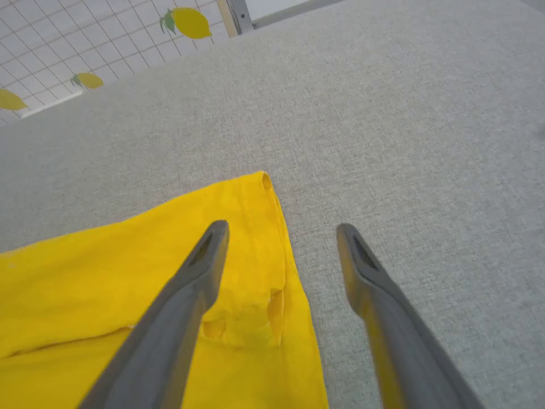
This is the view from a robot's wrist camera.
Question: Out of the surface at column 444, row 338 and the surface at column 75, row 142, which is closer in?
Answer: the surface at column 444, row 338

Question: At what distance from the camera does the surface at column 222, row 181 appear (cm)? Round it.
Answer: 18 cm

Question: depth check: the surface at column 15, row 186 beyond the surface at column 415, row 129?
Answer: yes

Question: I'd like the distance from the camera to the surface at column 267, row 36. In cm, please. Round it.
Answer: 31 cm

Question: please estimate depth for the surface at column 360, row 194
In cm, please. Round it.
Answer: 17 cm

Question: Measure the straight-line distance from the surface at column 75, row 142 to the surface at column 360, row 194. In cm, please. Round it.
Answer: 27 cm

